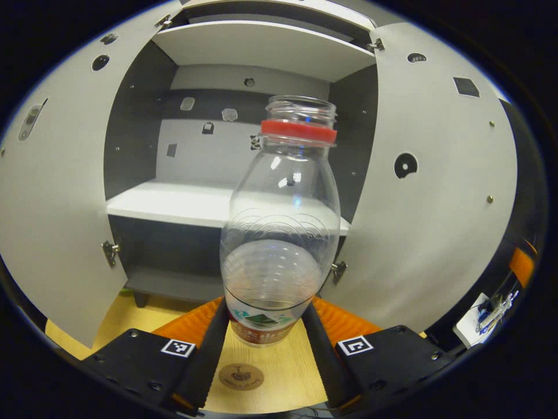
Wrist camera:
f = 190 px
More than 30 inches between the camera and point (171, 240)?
nope
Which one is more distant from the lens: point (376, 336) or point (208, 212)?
point (208, 212)
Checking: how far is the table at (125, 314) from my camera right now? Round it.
10 inches
